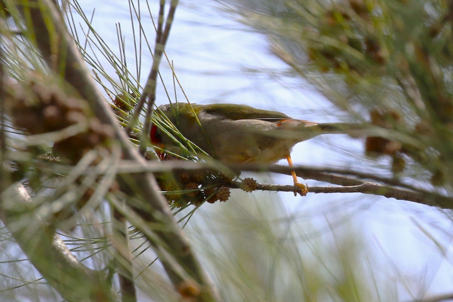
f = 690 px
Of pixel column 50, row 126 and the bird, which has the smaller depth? Going with pixel column 50, row 126.
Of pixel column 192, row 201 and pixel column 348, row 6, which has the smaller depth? Going with pixel column 348, row 6.
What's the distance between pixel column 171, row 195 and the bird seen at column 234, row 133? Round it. About 3 in.
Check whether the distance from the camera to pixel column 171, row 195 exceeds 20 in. No
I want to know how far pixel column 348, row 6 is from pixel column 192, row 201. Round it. Looks like 4 in.
